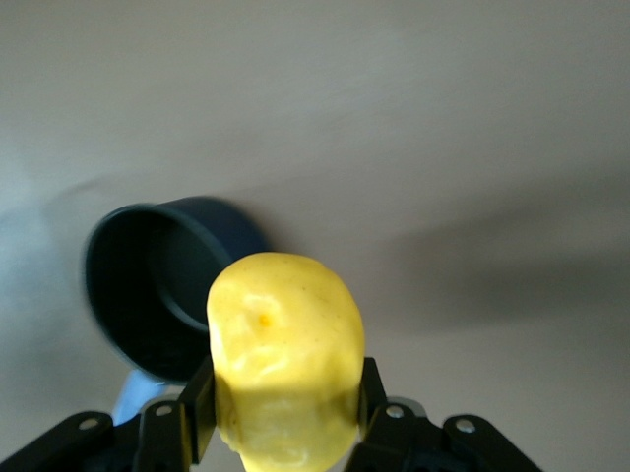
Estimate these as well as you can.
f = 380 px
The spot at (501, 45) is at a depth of 28.4cm.
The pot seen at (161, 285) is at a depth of 41.9cm.
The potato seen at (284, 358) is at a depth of 13.1cm.
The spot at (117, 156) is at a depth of 41.8cm.
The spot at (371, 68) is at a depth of 31.6cm.
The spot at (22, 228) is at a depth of 49.4cm.
